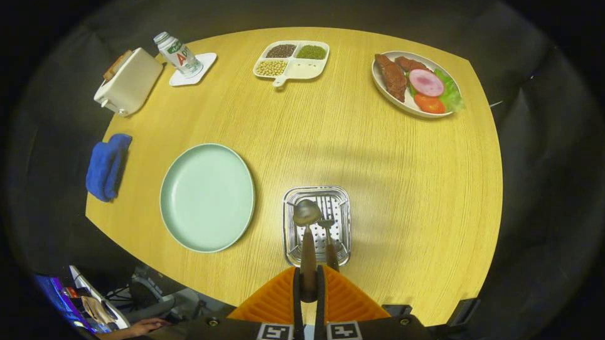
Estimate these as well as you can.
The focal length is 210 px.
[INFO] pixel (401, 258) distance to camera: 0.268 m
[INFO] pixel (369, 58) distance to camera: 0.390 m
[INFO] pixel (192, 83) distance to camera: 0.437 m
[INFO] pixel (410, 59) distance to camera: 0.351 m
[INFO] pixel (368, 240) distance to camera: 0.286 m
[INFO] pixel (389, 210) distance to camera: 0.294 m
